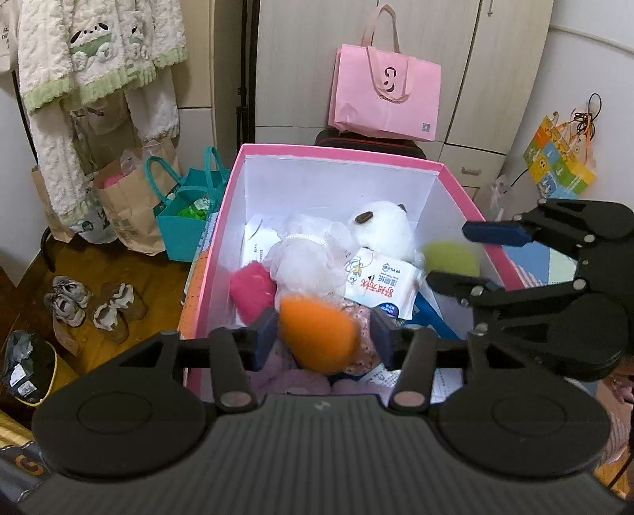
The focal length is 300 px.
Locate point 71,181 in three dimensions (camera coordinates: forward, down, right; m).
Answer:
(0.542, -0.160, -0.633)

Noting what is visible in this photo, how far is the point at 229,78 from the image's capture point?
0.963 metres

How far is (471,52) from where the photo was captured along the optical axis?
0.755m

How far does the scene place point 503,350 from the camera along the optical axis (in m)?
0.078

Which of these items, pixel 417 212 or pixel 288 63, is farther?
pixel 288 63

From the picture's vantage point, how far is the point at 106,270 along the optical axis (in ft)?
3.335

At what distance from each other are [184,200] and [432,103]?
2.757ft

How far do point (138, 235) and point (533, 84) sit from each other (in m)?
1.610

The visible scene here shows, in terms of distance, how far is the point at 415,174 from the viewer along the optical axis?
28.8cm

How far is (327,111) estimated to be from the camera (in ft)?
2.964

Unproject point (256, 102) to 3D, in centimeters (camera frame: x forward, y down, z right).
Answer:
(86.1, -45.6, -20.6)

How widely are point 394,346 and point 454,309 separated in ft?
0.556

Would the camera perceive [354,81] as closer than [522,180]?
Yes

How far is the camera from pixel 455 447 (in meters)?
0.042

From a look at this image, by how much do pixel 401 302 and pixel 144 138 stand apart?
3.387 ft

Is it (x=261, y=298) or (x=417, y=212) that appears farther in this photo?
(x=417, y=212)

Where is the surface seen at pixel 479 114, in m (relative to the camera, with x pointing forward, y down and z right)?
(0.930, -0.494, 0.605)

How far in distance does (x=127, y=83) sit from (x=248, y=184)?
65.9 cm

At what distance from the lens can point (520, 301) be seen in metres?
0.128

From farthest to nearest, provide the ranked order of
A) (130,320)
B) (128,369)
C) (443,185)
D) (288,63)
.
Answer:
(130,320) → (288,63) → (443,185) → (128,369)

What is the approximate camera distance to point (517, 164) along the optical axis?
1.020m

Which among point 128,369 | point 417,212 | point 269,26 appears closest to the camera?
point 128,369

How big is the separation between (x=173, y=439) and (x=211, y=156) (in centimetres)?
103.2
